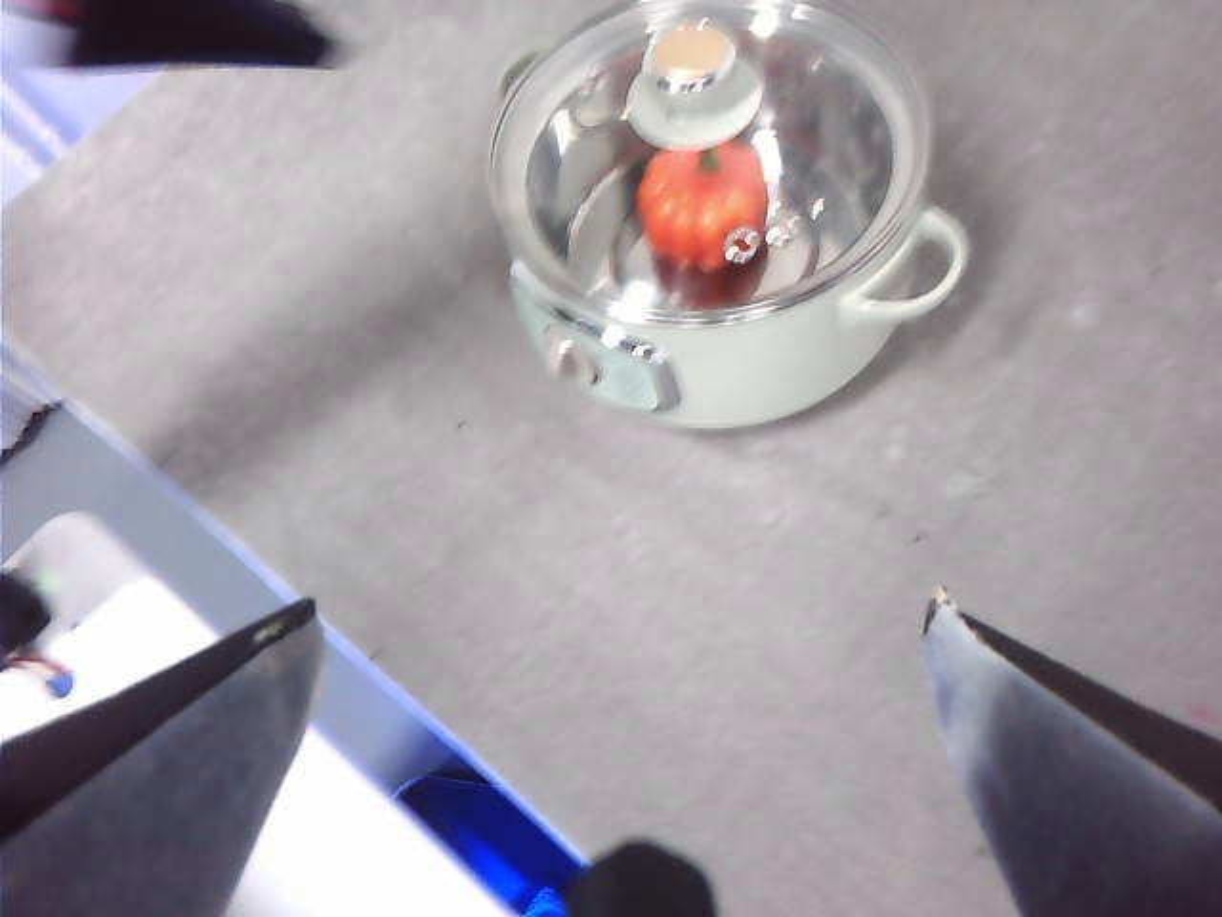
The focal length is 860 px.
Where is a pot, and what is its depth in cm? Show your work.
Pixel: (764, 362)
Endpoints: (510, 270), (932, 141)
Apparent size = sqrt((932 - 510)^2 + (270 - 141)^2) = 441 px
Physical size: about 23.6 cm
Distance = focal length * physical size / apparent size = 860 * 23.6 / 441 = 46.0 cm
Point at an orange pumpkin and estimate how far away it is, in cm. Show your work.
Pixel: (703, 209)
Endpoints: (639, 217), (766, 200)
Apparent size = sqrt((766 - 639)^2 + (217 - 200)^2) = 128 px
Physical size: about 7.8 cm
Distance = focal length * physical size / apparent size = 860 * 7.8 / 128 = 52.4 cm
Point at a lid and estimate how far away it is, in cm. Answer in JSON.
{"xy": [814, 117], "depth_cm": 53.2}
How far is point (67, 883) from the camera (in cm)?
7.7
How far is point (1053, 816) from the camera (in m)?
0.10
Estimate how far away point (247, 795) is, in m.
0.11
